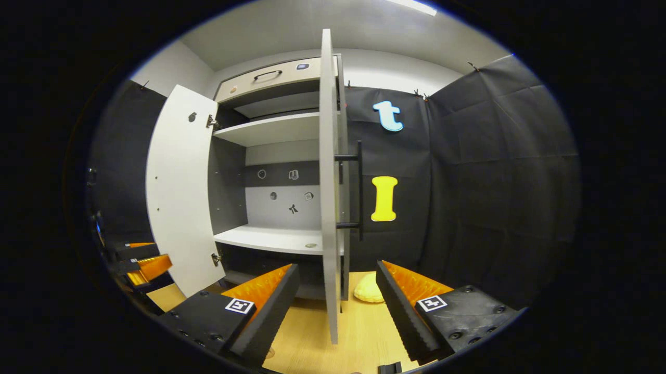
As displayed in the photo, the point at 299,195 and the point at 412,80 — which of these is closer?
the point at 299,195

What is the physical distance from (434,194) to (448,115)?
2.156 ft

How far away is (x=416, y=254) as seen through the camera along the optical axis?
1082 mm

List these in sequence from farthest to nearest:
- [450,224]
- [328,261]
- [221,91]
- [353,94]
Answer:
1. [353,94]
2. [450,224]
3. [221,91]
4. [328,261]

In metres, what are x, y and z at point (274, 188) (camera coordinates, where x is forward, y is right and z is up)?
(0.719, -0.271, 0.012)

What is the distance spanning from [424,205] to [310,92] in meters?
1.070

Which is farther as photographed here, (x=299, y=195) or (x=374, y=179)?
(x=374, y=179)

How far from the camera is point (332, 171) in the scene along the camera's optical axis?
18.3 centimetres

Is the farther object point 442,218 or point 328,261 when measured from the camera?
point 442,218

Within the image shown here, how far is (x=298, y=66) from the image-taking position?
1.411 ft

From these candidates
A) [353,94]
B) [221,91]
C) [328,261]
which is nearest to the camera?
[328,261]

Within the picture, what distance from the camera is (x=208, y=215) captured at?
1.545 ft

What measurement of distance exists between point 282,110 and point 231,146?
0.306 metres

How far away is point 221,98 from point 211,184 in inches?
15.59

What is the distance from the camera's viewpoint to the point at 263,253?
788 mm

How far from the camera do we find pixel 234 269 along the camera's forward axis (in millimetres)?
585

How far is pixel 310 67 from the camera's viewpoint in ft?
1.401

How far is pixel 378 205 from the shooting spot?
1084mm

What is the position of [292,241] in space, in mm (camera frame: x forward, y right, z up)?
(530, -143, -193)

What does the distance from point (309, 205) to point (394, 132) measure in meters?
0.856

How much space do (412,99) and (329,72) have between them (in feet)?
4.332

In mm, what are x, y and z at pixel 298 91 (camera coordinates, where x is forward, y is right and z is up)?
(510, -135, 424)

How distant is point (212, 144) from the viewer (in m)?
0.488
